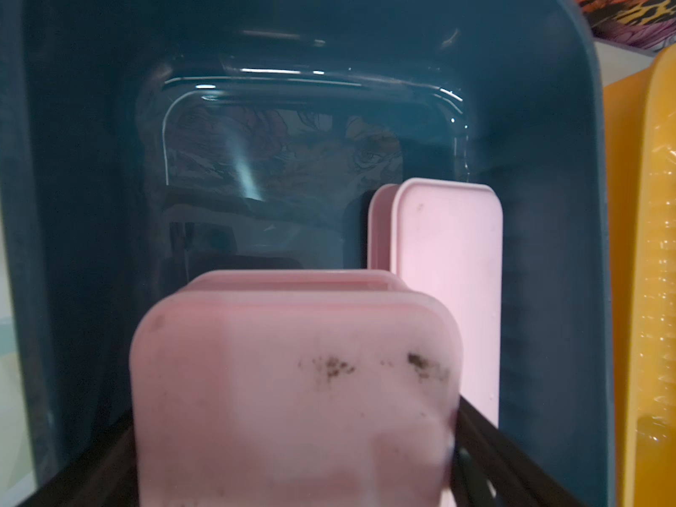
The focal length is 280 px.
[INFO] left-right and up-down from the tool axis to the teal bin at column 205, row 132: left by 5.2cm, up by 7.0cm
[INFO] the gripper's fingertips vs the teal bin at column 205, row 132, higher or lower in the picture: lower
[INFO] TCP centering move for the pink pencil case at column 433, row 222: right by 7.5cm, up by 2.4cm
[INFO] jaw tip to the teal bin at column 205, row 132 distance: 12.8cm
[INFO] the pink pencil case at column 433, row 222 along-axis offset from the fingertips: 9.1cm
